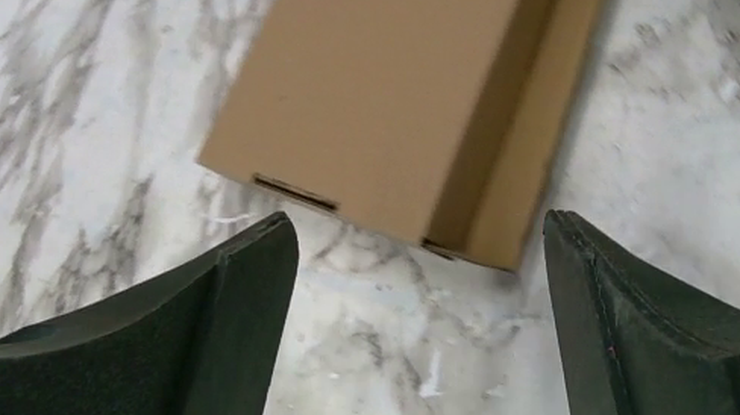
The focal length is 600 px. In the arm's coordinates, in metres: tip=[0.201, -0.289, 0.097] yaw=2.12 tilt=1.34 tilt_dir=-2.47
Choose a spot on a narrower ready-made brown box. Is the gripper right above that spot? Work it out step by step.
Narrower ready-made brown box: pixel (401, 97)
Where the gripper would land: (533, 290)
Offset right in the image: about -0.037 m
Offset up in the image: about 0.073 m
Image right, in the arm's axes = (cos(yaw), sin(yaw)) = (cos(2.12), sin(2.12)) = (-0.522, 0.853)
Image up, in the arm's axes = (-sin(yaw), cos(yaw)) = (-0.853, -0.522)
Move = offset right * image right + offset up * image up = -0.037 * (-0.522, 0.853) + 0.073 * (-0.853, -0.522) = (-0.043, -0.070) m
Goal = tip + move = (0.201, -0.289) + (-0.043, -0.070) = (0.158, -0.359) m
Distance to move = sqrt((-0.043)^2 + (-0.070)^2) = 0.082 m
Lined up (within 0.02 m)? 0.082 >= 0.02, so no
